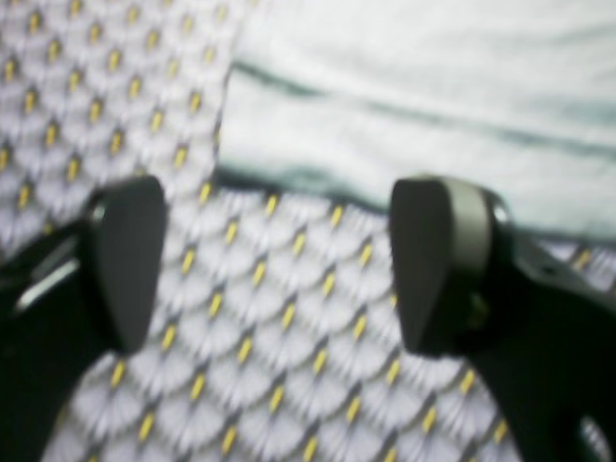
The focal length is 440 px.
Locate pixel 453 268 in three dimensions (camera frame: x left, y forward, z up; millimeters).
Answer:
(-26, 80, -7)

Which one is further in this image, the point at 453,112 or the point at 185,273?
the point at 453,112

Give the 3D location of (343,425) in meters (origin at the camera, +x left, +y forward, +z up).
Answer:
(-0.017, 0.213, -0.095)

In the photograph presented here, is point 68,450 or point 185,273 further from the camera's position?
point 185,273

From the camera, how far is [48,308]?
6.9 cm

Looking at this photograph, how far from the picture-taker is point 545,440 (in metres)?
0.072

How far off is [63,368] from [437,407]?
196 millimetres

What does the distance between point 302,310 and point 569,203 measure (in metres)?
0.188

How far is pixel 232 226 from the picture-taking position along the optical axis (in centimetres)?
24.4

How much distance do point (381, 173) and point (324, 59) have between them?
9.1 cm

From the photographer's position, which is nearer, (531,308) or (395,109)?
(531,308)

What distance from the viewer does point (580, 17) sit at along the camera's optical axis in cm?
36.1

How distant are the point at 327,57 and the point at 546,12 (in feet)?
0.646

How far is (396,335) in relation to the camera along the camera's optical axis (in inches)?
9.26

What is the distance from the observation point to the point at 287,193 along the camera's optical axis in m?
0.257

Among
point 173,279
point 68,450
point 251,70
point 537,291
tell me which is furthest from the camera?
point 251,70

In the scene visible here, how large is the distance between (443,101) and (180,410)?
0.246 m

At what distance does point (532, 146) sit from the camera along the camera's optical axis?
0.297 meters

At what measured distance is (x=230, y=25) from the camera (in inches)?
11.81

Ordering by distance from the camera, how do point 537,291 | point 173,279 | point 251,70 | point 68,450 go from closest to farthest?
1. point 537,291
2. point 68,450
3. point 173,279
4. point 251,70

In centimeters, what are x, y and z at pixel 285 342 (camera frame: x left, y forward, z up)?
(1.2, 22.5, -5.8)

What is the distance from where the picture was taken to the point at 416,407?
0.223 metres

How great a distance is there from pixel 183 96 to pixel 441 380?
0.732 ft
